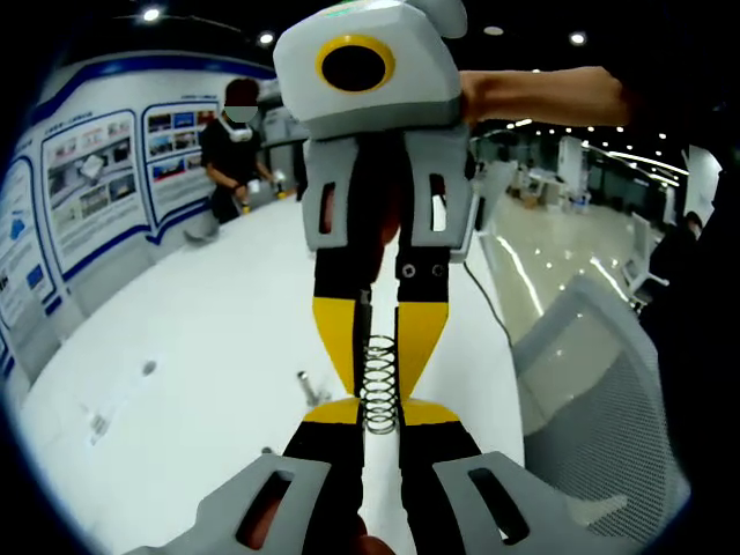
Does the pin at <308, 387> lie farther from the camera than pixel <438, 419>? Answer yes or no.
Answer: yes
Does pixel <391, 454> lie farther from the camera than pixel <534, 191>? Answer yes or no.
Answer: no
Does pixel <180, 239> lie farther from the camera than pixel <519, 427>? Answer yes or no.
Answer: yes
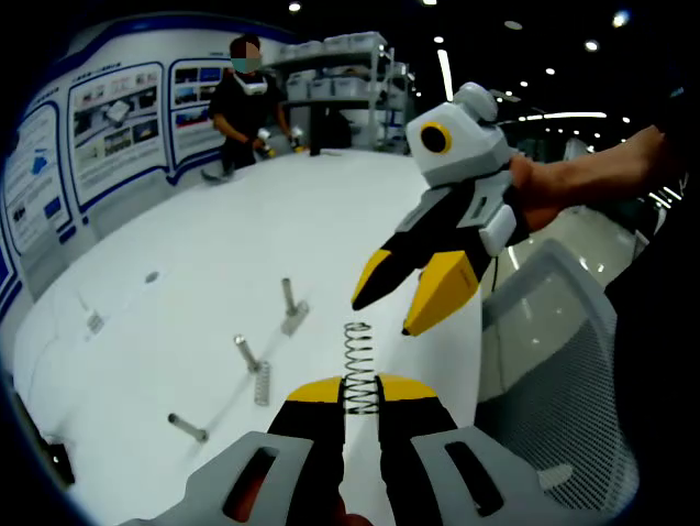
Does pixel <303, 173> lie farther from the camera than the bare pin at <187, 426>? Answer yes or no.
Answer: yes
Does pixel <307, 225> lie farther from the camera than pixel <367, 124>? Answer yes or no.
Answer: no
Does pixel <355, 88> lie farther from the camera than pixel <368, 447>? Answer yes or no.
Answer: yes
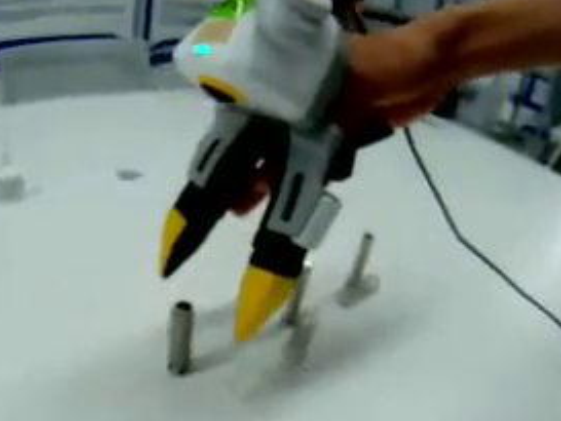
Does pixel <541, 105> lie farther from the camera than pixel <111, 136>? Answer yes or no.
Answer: yes
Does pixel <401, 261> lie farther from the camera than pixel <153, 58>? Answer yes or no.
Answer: no
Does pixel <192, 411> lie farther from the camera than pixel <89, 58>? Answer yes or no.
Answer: no
